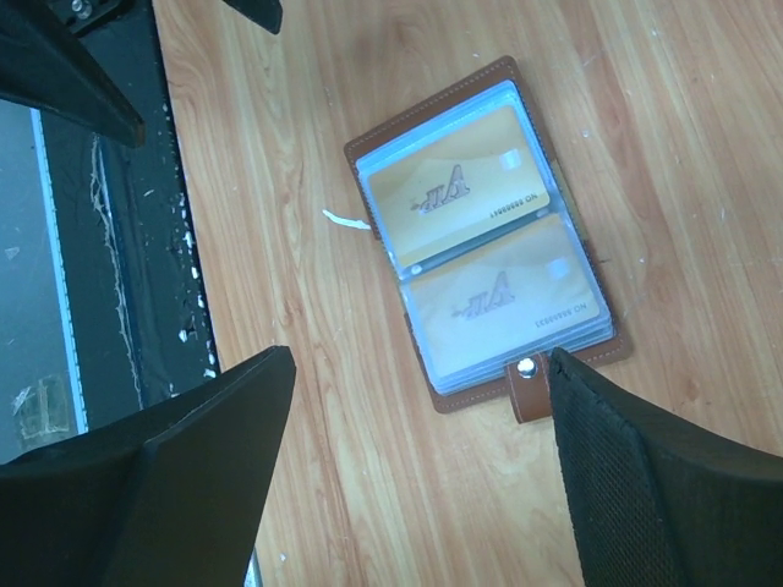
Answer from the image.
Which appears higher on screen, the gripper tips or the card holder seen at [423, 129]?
The card holder seen at [423, 129]
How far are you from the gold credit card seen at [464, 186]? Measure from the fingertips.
140 millimeters
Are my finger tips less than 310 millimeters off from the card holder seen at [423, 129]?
Yes
